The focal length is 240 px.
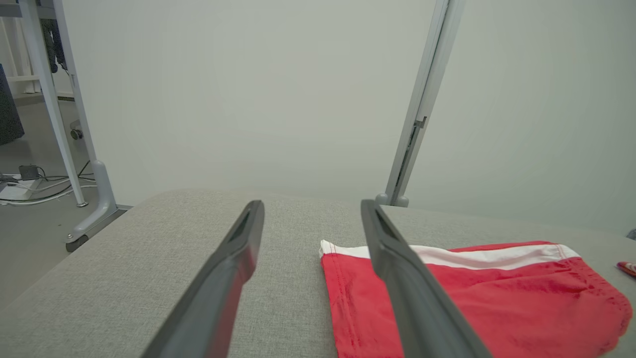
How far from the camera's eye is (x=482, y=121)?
69.4 centimetres

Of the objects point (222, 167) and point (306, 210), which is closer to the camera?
point (306, 210)

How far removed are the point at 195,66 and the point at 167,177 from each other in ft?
1.215

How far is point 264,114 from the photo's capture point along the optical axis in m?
0.689

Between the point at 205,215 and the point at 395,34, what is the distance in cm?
59.9

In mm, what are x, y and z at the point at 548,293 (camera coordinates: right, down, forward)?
(241, 125, 243)

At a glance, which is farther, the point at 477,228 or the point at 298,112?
the point at 298,112

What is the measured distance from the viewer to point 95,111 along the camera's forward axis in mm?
667

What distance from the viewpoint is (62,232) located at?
2.774ft

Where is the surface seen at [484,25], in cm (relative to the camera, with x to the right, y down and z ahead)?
(42.2, -37.3, 59.6)

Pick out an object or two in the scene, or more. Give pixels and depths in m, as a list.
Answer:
- garment (477, 299): 0.236 m

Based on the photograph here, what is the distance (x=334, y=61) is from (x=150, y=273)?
1.927 feet

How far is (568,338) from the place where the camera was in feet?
0.640

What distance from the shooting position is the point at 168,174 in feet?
2.558

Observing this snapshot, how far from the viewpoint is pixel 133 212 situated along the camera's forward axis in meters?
0.370

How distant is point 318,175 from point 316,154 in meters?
0.070

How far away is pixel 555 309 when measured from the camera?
224 millimetres

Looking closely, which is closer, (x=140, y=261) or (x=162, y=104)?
(x=140, y=261)
